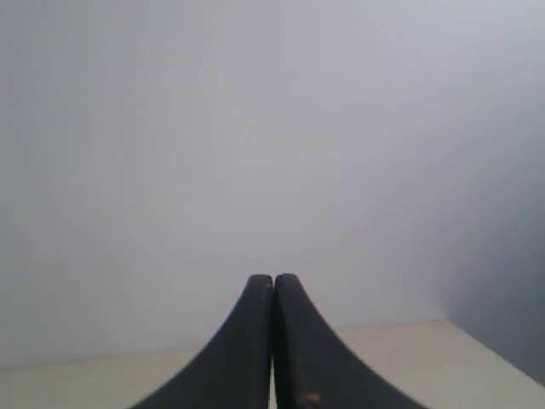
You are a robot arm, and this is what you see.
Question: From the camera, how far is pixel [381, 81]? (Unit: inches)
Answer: That's 23 inches.

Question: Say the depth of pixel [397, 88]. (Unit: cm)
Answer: Close to 60 centimeters.

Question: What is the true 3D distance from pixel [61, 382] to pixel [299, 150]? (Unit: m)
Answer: ~0.46 meters

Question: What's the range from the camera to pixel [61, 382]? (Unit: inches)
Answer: Approximately 23 inches.

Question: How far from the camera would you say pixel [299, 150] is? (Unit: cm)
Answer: I'd say 60 centimeters.

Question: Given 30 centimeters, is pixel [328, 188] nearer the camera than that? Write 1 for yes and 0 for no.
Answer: 0

